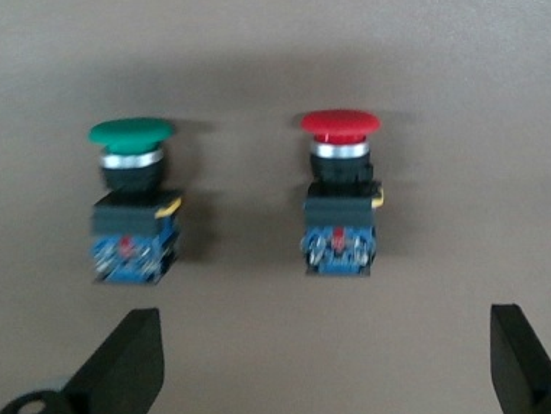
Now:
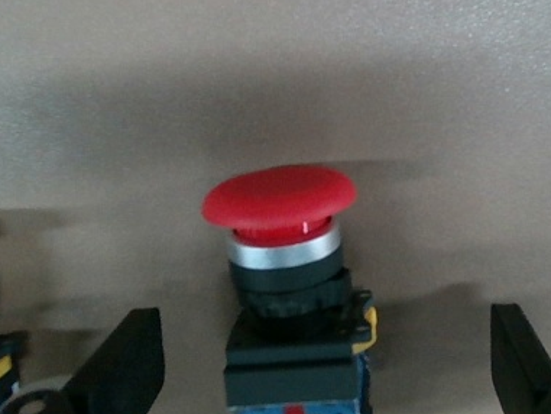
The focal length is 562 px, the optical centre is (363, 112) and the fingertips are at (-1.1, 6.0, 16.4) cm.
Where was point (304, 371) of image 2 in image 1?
[346, 211]
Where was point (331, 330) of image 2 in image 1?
[360, 193]
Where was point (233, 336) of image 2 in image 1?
[308, 192]
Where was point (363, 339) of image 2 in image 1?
[377, 199]
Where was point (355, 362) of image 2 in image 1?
[372, 210]
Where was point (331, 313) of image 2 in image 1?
[362, 185]
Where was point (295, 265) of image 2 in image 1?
[344, 157]
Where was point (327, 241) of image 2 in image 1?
[362, 148]
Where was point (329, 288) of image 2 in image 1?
[362, 172]
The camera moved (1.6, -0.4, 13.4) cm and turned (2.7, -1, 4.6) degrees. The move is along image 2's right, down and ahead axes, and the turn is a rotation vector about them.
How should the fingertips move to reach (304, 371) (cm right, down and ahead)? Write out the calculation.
Match in image 1: (346, 211)
Lens distortion: small
With the camera's turn undone = (346, 211) rotated by (-2.7, 1, -4.6) degrees = (365, 239)
Parallax in y = 239 - 371 = -132 px
Pixels from centre = 239 - 112 = 127 px
Depth = (focal length * move down - pixels from centre * move ahead) / parallax = (562 * (-0.4) - 127 * 13.4) / (-132) = (-224.8 - 1701.8) / (-132) = -1926.6 / (-132) = 14.6 cm
Right of the camera = (x - centre x) * depth / focal length = (304 - 363) * 14.6 / 562 = -1.5 cm
Down from the camera = (y - centre y) * depth / focal length = (371 - 112) * 14.6 / 562 = 6.7 cm
From the fingertips = (right, down, depth) - fingertips = (-1.5, 6.7, 14.6) - (-1.1, 6.0, 16.4) = (-0.4, 0.7, -1.8) cm
Is that point where the fingertips would close? yes
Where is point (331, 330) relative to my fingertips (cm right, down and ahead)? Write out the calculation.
Match in image 1: (360, 193)
Lens distortion: small
With the camera's turn undone = (360, 193) rotated by (-2.7, 1, -4.6) degrees = (377, 220)
Parallax in y = 220 - 330 = -110 px
Pixels from centre = 220 - 112 = 108 px
Depth = (focal length * move down - pixels from centre * move ahead) / parallax = (562 * (-0.4) - 108 * 13.4) / (-110) = (-224.8 - 1447.2) / (-110) = -1672 / (-110) = 15.2 cm
Right of the camera = (x - centre x) * depth / focal length = (331 - 363) * 15.2 / 562 = -0.9 cm
Down from the camera = (y - centre y) * depth / focal length = (330 - 112) * 15.2 / 562 = 5.9 cm
From the fingertips = (right, down, depth) - fingertips = (-0.9, 5.9, 15.2) - (-1.1, 6.0, 16.4) = (0.2, -0.1, -1.2) cm
Is that point where the fingertips would close? yes
